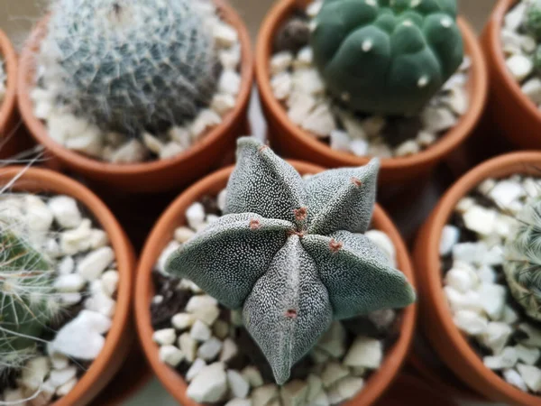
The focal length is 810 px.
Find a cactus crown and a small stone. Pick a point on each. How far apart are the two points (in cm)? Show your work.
Cactus crown: at (293, 253), depth ≈ 13.7 cm
Small stone: at (208, 384), depth ≈ 16.4 cm
Gap in the image plane ≈ 3.3 cm
Depth gap = 16.4 - 13.7 = 2.7 cm
Straight-line distance = sqrt(gap in the image plane^2 + depth gap^2) = sqrt(3.3^2 + 2.7^2) = 4.3 cm
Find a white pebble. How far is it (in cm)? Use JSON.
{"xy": [65, 211], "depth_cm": 18.2}
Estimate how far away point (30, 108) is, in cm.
19.4
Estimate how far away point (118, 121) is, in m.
0.189
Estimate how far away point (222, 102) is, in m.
0.196
